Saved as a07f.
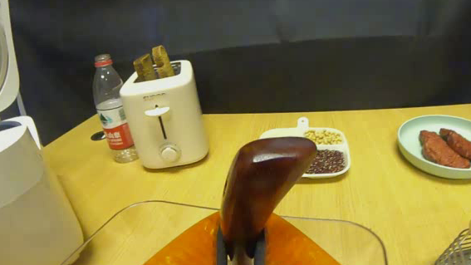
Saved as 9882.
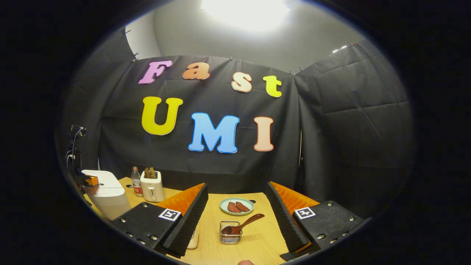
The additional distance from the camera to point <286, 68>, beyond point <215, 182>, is 0.559m.
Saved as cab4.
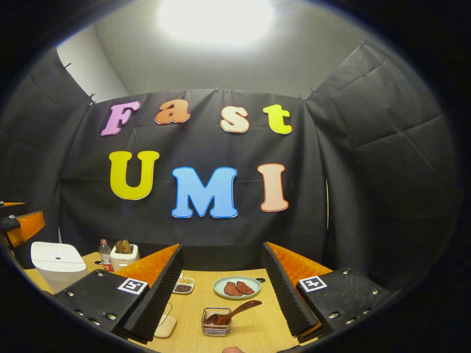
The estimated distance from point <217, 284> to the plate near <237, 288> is 0.096m.
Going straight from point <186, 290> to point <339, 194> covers 0.954m.
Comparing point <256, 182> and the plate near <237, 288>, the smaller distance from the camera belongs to the plate near <237, 288>.
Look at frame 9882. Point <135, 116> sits 0.671m from the camera.
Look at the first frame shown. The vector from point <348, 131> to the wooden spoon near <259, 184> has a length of 0.461m.
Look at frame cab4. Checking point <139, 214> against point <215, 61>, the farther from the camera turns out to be point <215, 61>.
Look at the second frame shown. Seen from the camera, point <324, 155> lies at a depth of 0.728m.
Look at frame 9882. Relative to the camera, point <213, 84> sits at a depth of 0.875m.
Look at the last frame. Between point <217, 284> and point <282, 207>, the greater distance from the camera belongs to point <282, 207>.
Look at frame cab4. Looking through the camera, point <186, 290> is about 0.458m away.
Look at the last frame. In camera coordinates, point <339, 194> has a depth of 0.783m.
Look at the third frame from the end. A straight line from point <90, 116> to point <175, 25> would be 0.433m long.
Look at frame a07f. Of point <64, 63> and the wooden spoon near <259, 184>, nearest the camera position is the wooden spoon near <259, 184>.
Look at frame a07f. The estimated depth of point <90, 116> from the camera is 0.755m.
